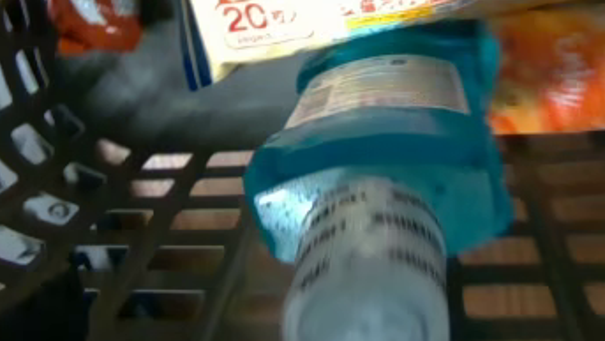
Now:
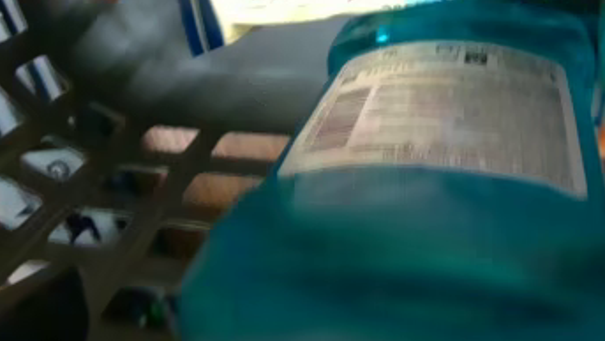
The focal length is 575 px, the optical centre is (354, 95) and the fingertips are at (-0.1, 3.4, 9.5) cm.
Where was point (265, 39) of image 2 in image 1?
[244, 78]
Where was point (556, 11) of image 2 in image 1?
[448, 36]
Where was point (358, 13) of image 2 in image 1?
[316, 47]
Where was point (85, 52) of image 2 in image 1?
[92, 103]
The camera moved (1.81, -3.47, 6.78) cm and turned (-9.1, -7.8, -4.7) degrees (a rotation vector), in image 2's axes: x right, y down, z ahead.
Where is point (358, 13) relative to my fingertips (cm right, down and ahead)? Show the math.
Match in image 1: (316, 47)
Lens distortion: small
Without the rotation = (316, 47) rotated by (9.1, 7.8, 4.7) degrees = (403, -47)
Disparity in y = -47 - 13 = -60 px
Pixels from centre = -47 - 95 = -142 px
Depth = (focal length * move down - pixels from centre * move ahead) / disparity = (575 * (-3.47) - (-142) * 6.78) / (-60) = (-1995.25 - (-962.76)) / (-60) = -1032.49 / (-60) = 17.2 cm
Right of the camera = (x - centre x) * depth / focal length = (358 - 354) * 17.2 / 575 = 0.1 cm
Down from the camera = (y - centre y) * depth / focal length = (13 - 95) * 17.2 / 575 = -2.5 cm
Offset = (right, down, depth) - fingertips = (0.1, -2.5, 17.2) - (-0.1, 3.4, 9.5) = (0.2, -5.9, 7.7) cm
Between the fingers? no
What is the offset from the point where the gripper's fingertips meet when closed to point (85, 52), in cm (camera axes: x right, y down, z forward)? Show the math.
Match in image 1: (92, 103)
Lens distortion: small
Without the rotation = (92, 103) rotated by (9.1, 7.8, 4.7) degrees = (183, -5)
Disparity in x = 183 - 85 = 98 px
Pixels from centre = 183 - 354 = -171 px
Depth = (focal length * move right - pixels from centre * move ahead) / disparity = (575 * 1.81 - (-171) * 6.78) / 98 = (1040.75 - (-1159.38)) / 98 = 2200.13 / 98 = 22.5 cm
Right of the camera = (x - centre x) * depth / focal length = (85 - 354) * 22.5 / 575 = -10.5 cm
Down from the camera = (y - centre y) * depth / focal length = (52 - 95) * 22.5 / 575 = -1.7 cm
Offset = (right, down, depth) - fingertips = (-10.5, -1.7, 22.5) - (-0.1, 3.4, 9.5) = (-10.4, -5.1, 13.0) cm
Between the fingers? no
